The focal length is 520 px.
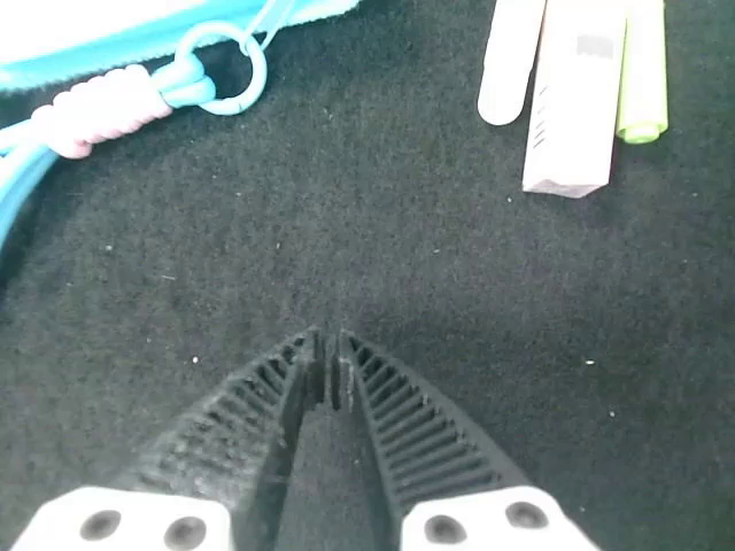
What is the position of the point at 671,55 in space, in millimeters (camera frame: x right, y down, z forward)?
(82, -56, 137)

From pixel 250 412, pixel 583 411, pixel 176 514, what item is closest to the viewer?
pixel 176 514

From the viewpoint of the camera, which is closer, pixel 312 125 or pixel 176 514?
pixel 176 514

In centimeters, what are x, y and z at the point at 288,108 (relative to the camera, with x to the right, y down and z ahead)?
(-2.0, -4.4, 14.2)

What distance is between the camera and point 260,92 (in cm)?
14.2

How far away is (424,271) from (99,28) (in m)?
0.107

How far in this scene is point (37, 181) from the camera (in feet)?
0.471

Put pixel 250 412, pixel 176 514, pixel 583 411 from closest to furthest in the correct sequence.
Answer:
pixel 176 514 < pixel 250 412 < pixel 583 411

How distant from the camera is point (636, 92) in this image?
13.4 centimetres

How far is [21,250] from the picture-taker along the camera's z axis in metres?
0.145

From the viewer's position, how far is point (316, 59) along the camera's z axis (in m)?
0.143

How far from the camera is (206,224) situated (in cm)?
14.2

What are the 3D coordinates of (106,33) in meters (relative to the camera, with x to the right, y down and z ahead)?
(-0.066, -0.062, 0.136)

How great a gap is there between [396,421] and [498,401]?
0.046m

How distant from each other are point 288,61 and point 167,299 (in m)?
0.073

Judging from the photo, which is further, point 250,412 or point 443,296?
point 443,296

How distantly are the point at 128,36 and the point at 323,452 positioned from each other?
0.121m

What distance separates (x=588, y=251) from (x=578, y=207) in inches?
0.47

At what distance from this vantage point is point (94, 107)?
136 millimetres

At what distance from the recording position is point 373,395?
4.14 inches

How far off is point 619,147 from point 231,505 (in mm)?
125

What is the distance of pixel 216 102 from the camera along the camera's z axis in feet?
0.467

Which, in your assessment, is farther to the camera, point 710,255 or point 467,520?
point 710,255
